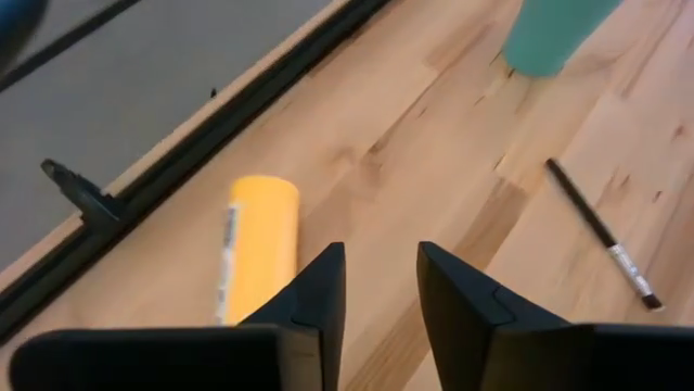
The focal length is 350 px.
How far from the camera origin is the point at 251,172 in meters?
0.295

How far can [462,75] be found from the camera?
1.116 ft

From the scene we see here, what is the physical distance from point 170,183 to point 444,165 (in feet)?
0.736

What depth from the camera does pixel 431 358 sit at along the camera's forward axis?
242mm

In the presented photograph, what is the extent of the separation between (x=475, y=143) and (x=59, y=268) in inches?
13.29

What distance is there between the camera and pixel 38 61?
4.705 feet

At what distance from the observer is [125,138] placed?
4.270 ft

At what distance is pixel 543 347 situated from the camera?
0.150ft

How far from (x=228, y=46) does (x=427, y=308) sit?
1.645 m

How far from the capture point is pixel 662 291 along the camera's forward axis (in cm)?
26.4

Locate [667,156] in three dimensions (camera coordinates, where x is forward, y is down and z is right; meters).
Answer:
(0.310, -0.037, 0.283)

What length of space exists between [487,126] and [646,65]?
7.51 inches

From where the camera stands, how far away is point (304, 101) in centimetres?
32.4

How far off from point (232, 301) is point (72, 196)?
141 millimetres

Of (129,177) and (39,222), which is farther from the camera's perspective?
(39,222)

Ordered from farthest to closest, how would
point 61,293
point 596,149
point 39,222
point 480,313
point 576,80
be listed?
point 39,222 → point 576,80 → point 596,149 → point 61,293 → point 480,313

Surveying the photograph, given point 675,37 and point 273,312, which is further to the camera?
point 675,37

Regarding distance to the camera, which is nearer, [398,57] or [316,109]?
[316,109]

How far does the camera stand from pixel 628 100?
1.093 ft

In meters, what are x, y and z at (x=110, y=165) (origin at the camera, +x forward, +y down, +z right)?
(1.255, -0.120, -0.861)

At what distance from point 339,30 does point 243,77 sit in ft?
0.341

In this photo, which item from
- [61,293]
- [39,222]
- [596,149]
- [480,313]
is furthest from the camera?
[39,222]

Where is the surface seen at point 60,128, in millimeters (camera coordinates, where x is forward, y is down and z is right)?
(1312, -265, -1090)
